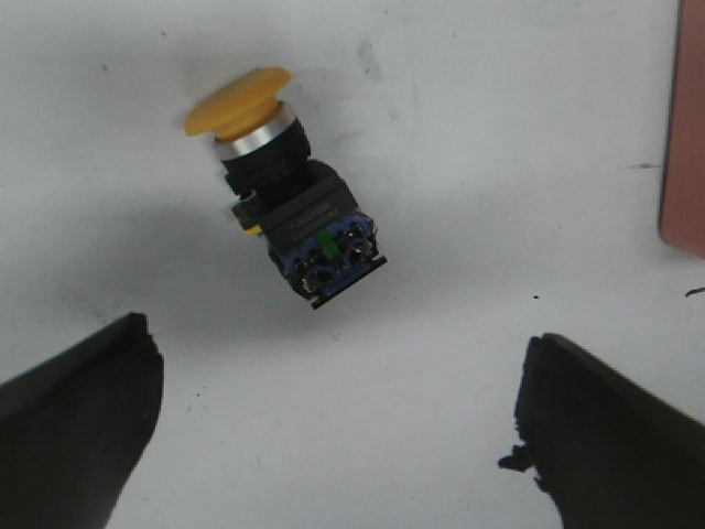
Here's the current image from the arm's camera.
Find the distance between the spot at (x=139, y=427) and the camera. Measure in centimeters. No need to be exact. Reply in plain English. The spot at (x=139, y=427) has a depth from the camera of 9 centimeters.
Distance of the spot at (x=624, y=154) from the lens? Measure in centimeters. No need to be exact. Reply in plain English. In this image, the depth of the spot at (x=624, y=154) is roughly 25 centimeters.
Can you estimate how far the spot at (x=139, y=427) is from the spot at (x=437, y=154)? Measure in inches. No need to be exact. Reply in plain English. The spot at (x=437, y=154) and the spot at (x=139, y=427) are 6 inches apart.
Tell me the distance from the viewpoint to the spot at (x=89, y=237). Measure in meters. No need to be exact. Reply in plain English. From where the picture was taken, the spot at (x=89, y=237) is about 0.18 meters away.
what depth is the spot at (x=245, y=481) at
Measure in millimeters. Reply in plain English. Looking through the camera, the spot at (x=245, y=481) is about 224 millimeters away.
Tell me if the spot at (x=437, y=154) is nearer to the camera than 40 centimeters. Yes
